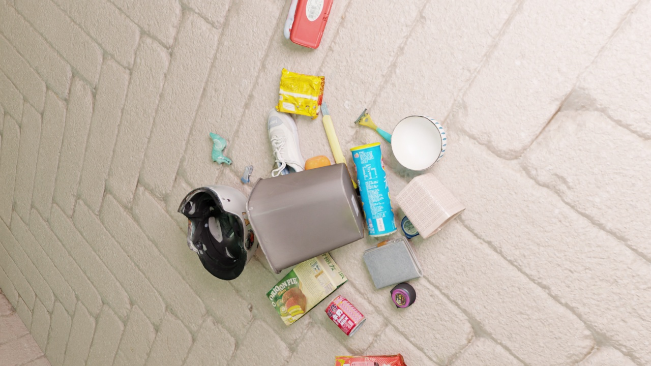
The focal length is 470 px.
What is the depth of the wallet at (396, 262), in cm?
111.2
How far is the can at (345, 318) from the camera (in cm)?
121.0
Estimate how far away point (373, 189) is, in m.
1.044
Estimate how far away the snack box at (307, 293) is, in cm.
127.5
